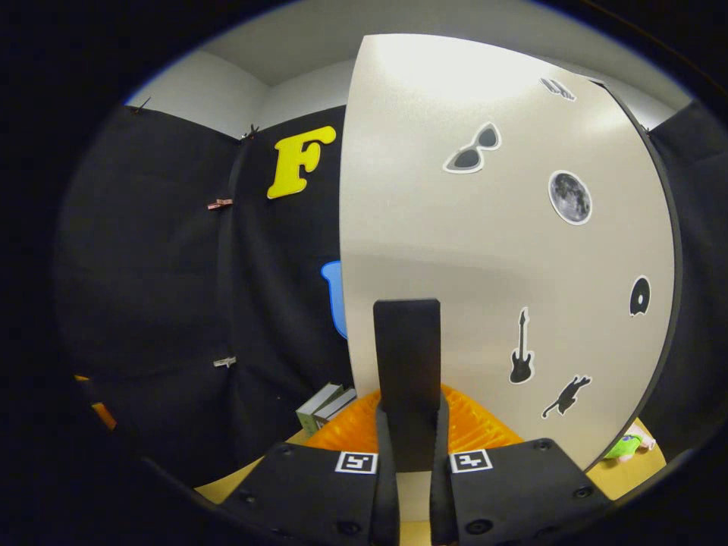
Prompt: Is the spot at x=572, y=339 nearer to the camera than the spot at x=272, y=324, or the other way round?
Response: spot at x=572, y=339

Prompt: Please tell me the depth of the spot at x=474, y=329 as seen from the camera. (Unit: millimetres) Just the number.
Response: 158

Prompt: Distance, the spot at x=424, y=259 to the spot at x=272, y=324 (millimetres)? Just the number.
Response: 753

